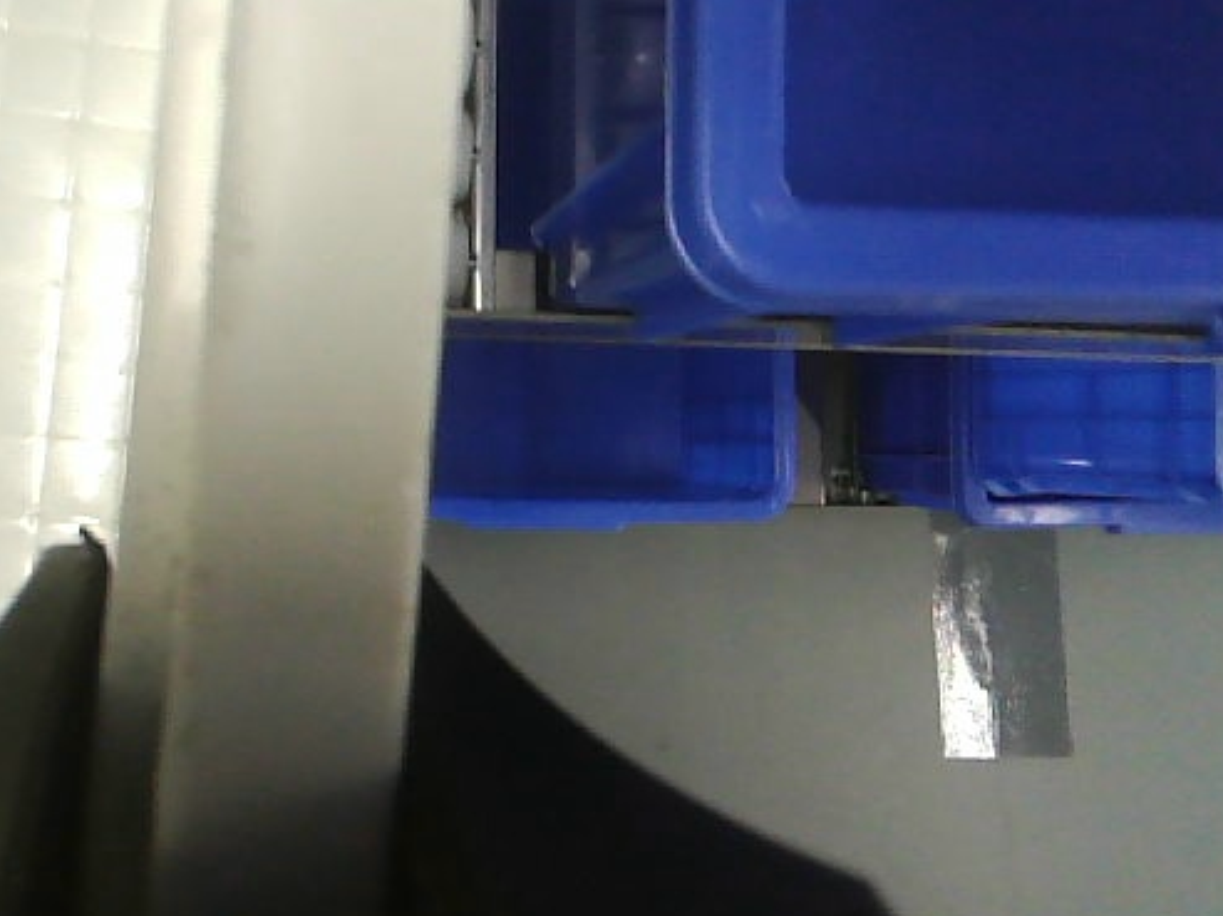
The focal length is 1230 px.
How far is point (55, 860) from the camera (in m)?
0.079
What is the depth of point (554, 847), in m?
0.070
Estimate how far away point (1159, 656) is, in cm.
120.0
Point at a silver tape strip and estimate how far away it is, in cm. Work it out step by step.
Position in the image: (1003, 644)
Opposite edges: (935, 642), (1063, 632)
Size in pixels = √((1063 − 935)² + (642 − 632)²) = 128 px
True size ≈ 12.2 cm
Distance from the camera = focal length × true size / size in pixels = 1230 × 12.2 / 128 = 117.2 cm
